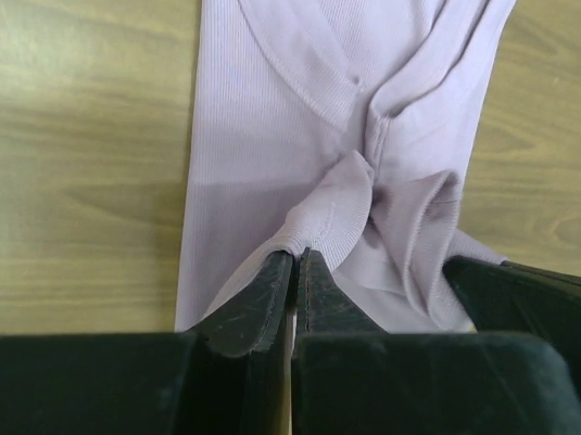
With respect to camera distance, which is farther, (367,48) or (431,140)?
(431,140)

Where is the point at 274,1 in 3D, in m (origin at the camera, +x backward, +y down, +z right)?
(-0.213, -0.110, -0.008)

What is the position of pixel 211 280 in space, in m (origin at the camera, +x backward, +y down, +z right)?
(-0.235, 0.034, -0.043)

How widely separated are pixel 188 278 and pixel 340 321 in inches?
6.38

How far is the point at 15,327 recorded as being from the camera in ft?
0.68

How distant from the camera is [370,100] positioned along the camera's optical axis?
246 mm

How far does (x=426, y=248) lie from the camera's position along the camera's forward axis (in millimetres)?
205

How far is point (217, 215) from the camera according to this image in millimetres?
229

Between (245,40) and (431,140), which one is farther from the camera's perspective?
(431,140)

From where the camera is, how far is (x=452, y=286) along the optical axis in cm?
20.8

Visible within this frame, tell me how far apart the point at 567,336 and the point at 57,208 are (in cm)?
22.9

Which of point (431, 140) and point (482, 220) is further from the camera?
point (482, 220)

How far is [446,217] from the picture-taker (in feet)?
0.67

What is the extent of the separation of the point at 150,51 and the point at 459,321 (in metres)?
0.20

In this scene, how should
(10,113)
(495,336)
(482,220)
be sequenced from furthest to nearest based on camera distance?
(482,220) > (10,113) > (495,336)

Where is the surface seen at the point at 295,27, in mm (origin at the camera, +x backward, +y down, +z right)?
(-220, -99, 3)

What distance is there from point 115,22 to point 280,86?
0.08m

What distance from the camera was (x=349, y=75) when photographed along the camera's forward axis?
0.24 meters

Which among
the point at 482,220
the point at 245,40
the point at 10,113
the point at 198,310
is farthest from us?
the point at 482,220

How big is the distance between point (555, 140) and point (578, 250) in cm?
12.1

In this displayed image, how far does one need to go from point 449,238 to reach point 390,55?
11.6 cm

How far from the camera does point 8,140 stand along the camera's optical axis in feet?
0.62

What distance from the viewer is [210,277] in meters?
0.23
